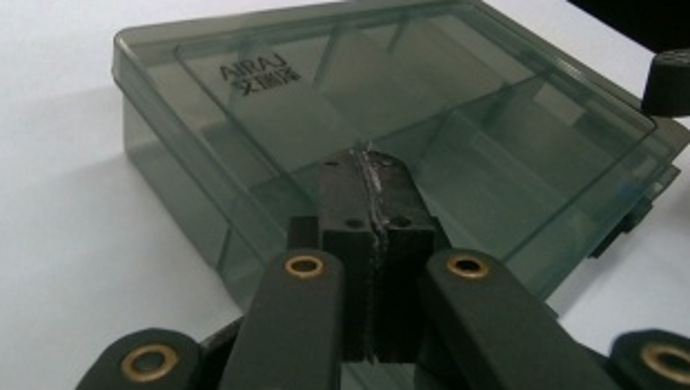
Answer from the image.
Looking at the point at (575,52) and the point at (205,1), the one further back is the point at (575,52).
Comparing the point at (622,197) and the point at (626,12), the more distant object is the point at (626,12).
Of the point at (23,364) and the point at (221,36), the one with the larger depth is the point at (221,36).
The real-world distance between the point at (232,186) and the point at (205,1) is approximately 18.6 cm.
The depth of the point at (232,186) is 12.2 cm.
